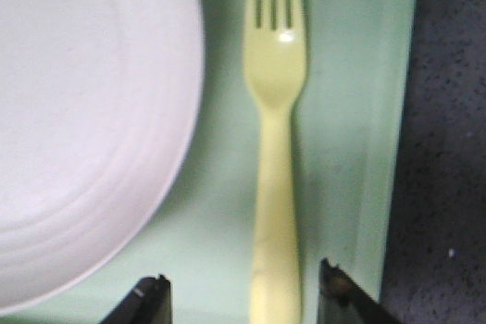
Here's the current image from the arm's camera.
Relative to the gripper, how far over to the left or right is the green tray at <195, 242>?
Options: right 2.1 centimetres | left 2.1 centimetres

left 2.1 centimetres

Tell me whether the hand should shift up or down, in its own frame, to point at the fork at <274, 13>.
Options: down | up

up

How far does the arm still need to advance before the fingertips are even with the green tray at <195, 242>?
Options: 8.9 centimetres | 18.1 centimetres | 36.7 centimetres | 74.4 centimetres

8.9 centimetres

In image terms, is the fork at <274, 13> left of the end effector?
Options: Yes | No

No

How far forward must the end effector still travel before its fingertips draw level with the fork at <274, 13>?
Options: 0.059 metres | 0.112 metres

0.112 metres

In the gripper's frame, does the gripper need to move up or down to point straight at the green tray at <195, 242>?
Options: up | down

down

